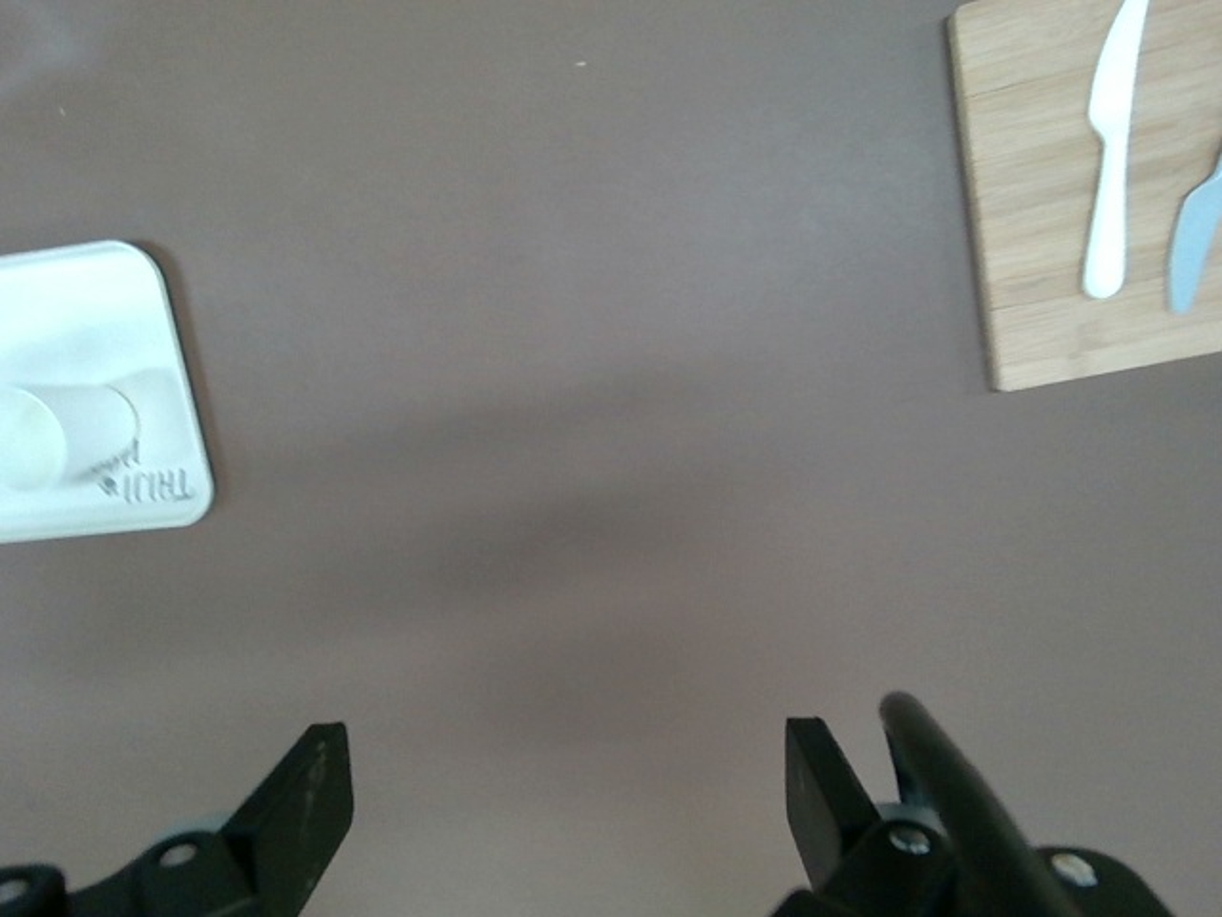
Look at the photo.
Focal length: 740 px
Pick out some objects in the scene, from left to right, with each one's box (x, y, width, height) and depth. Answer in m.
- white cup: [0, 386, 137, 105], 0.503 m
- white plastic tray: [0, 241, 214, 302], 0.561 m
- wooden cutting board: [949, 0, 273, 390], 0.448 m
- white plastic knife: [1083, 0, 66, 298], 0.444 m

